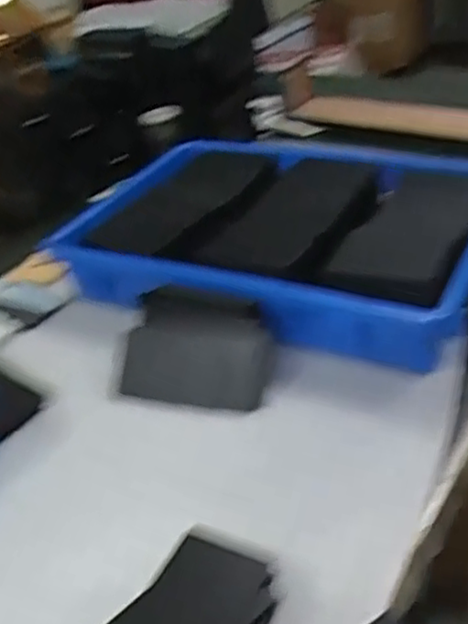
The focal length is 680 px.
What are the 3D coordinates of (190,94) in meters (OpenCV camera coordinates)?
(-0.053, -0.267, 0.842)

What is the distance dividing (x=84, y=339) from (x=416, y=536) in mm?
320

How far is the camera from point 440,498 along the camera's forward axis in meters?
0.403

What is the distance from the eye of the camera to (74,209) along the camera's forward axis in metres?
0.830

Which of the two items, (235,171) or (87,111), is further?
(87,111)

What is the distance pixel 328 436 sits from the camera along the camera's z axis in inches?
18.23

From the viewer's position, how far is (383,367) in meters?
0.491

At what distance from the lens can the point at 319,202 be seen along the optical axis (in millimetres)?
644

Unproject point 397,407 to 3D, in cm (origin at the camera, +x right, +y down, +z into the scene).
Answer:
(11.5, 6.7, 47.1)

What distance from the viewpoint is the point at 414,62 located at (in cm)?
269.3

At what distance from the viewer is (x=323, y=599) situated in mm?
360

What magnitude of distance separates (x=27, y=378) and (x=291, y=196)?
0.962 ft

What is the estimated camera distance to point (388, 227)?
1.828 feet

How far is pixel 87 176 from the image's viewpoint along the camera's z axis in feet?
2.696

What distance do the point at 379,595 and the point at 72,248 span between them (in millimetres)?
366

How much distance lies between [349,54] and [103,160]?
1.480 ft

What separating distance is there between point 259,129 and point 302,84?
79 millimetres

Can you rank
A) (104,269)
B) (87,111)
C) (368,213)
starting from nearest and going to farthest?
(104,269)
(368,213)
(87,111)

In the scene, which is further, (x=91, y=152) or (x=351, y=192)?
(x=91, y=152)

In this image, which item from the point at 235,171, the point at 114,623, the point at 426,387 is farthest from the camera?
the point at 235,171

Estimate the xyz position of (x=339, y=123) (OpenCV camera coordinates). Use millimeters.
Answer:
(133, -238, 850)

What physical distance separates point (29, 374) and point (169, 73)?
0.440 meters
